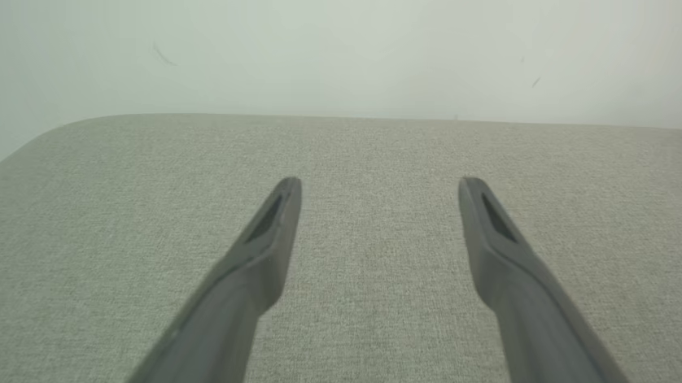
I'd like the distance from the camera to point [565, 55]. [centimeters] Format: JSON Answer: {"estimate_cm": 56.1}
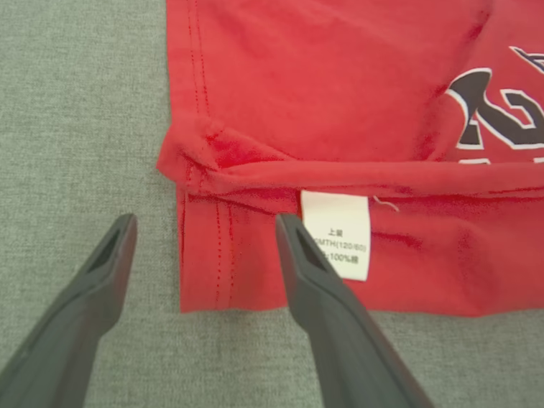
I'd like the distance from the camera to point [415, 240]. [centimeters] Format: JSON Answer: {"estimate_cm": 14.3}
